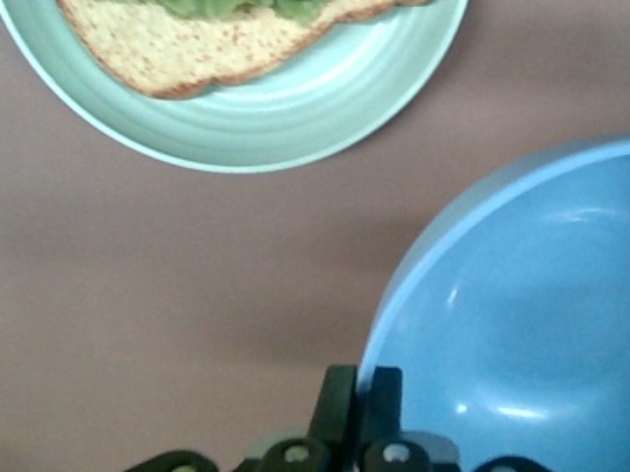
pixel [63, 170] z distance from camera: 0.323 m.
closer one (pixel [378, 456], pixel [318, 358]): Pixel [378, 456].
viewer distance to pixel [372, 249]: 0.315 m.
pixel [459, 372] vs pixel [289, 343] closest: Pixel [459, 372].
